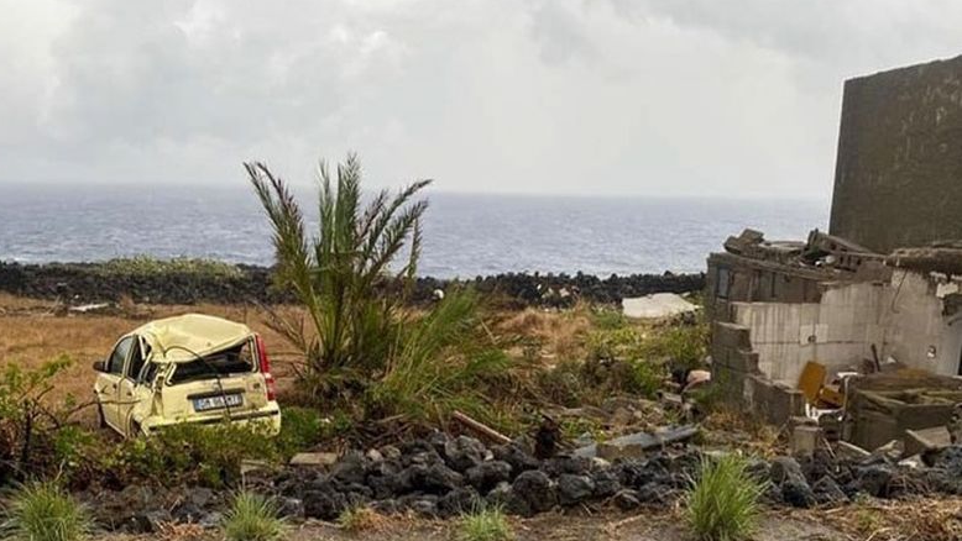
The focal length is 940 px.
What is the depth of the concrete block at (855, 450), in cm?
932.0
